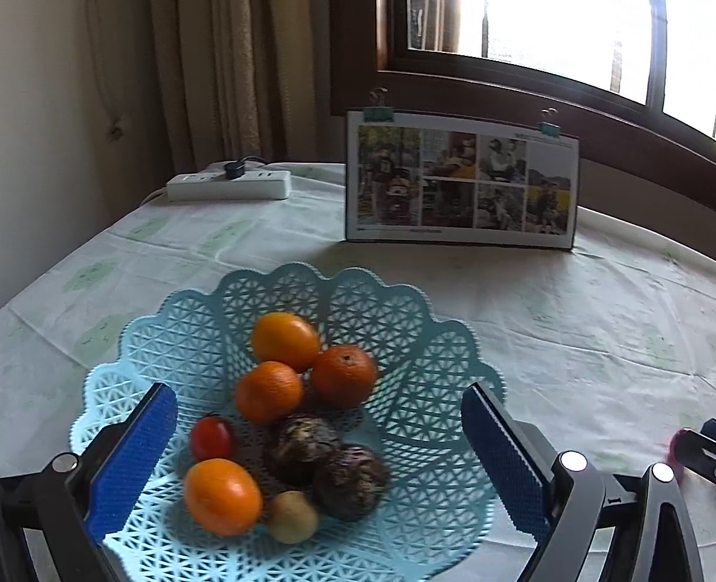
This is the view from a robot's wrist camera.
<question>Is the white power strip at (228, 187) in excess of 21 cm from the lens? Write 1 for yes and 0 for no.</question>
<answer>1</answer>
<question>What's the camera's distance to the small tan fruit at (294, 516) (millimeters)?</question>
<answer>137</answer>
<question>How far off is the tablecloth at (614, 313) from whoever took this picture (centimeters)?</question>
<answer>30.9</answer>
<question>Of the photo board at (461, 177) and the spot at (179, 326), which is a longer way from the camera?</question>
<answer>photo board at (461, 177)</answer>
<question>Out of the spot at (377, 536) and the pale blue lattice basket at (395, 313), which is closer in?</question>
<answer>spot at (377, 536)</answer>
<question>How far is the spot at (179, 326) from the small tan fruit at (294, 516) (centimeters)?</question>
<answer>14.0</answer>
